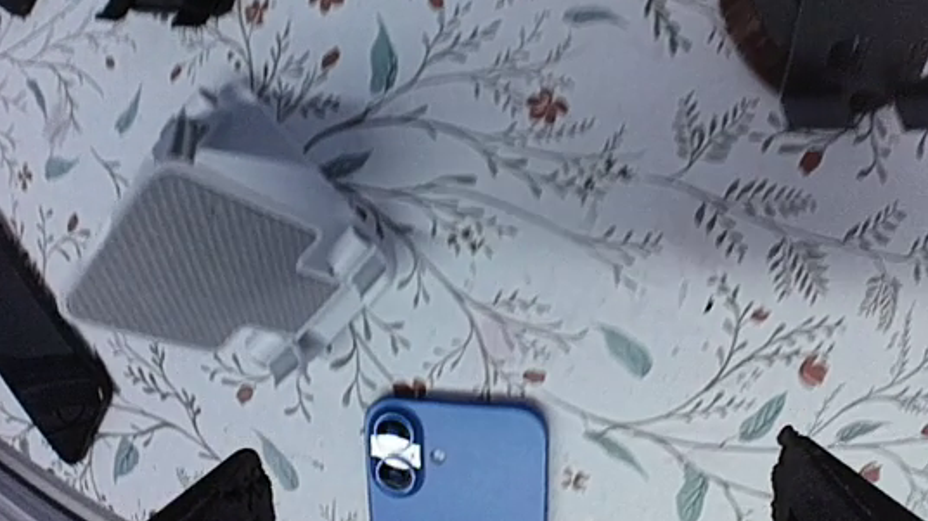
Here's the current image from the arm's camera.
Sideways distance, fingertips to the blue-edged phone?
=> 2.3 cm left, approximately.
How far back from the lens is the blue-edged phone?
=> Its depth is about 20.6 cm.
